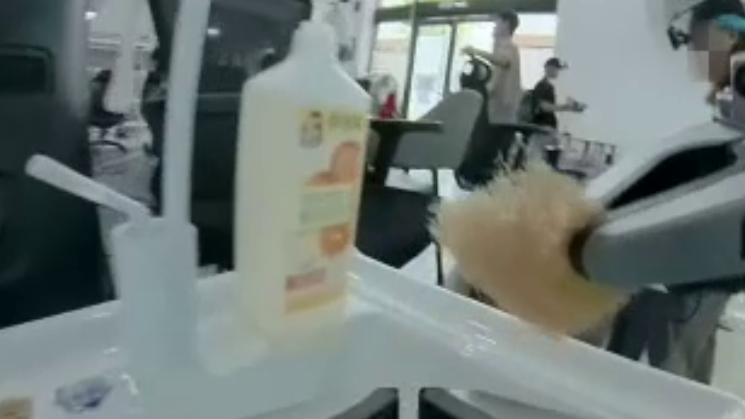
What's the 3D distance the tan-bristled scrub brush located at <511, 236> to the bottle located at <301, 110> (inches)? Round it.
8 in
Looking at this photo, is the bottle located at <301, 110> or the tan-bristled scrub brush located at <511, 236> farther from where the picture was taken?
The bottle
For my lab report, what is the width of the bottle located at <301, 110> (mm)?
103 mm
